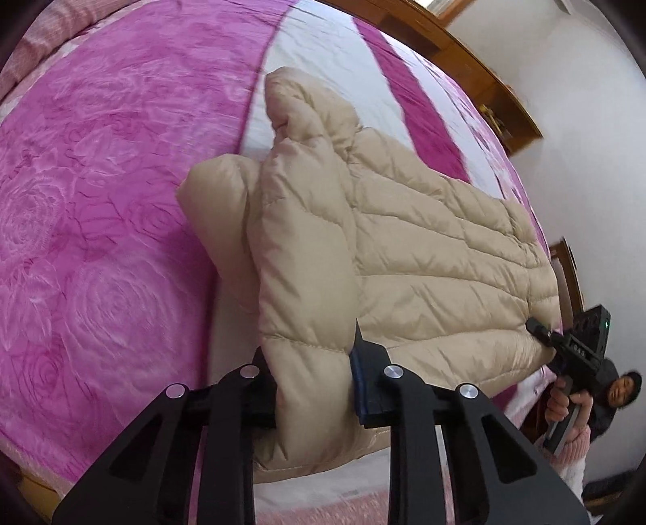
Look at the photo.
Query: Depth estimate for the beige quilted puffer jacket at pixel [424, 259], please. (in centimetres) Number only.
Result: 18.5
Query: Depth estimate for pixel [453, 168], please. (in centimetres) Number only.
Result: 43.7
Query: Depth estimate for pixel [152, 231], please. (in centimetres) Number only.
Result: 15.6
